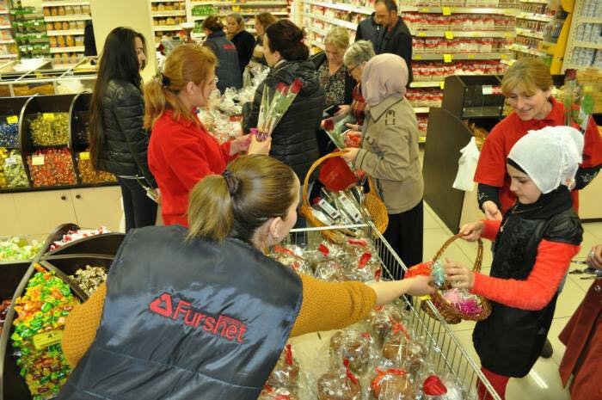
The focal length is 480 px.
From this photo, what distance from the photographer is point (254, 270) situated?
1236 mm

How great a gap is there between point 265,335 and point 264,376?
4.3 inches

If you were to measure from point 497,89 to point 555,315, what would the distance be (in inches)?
97.2

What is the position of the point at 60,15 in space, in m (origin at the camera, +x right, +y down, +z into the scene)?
(-5.32, -4.09, 10.51)

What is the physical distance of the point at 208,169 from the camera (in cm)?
247

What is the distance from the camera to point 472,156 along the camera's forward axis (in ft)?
12.9

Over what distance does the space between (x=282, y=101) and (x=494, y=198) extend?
4.30ft

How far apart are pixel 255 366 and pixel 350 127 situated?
240 cm

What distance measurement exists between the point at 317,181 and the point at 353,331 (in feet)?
8.42

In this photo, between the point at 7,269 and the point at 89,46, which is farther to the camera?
the point at 89,46

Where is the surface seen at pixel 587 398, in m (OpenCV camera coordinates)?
(1.28, 0.89, 2.13)

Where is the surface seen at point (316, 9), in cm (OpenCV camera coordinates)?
(32, -405, 1008)

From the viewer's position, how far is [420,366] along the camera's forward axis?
5.53 feet

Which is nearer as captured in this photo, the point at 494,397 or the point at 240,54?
the point at 494,397

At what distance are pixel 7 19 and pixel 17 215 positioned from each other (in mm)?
8267

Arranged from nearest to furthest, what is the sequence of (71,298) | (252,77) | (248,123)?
(71,298)
(248,123)
(252,77)

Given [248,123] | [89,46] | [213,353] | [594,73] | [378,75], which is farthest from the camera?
[89,46]

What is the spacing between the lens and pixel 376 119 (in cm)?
269

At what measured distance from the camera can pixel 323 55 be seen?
15.3 feet

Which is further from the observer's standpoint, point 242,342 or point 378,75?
point 378,75

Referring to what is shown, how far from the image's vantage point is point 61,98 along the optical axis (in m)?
4.25

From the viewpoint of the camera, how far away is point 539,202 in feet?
5.90

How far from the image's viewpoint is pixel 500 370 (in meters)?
2.05
